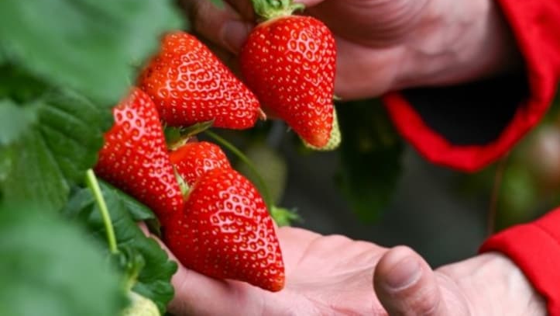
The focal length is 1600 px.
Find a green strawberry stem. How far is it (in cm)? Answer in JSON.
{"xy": [102, 210], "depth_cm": 47.6}
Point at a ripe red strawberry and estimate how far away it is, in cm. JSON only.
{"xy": [139, 157], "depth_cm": 51.1}
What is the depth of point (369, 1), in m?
0.768
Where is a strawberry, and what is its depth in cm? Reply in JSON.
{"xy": [292, 67], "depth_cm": 57.4}
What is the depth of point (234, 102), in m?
0.561
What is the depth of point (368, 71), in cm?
85.2
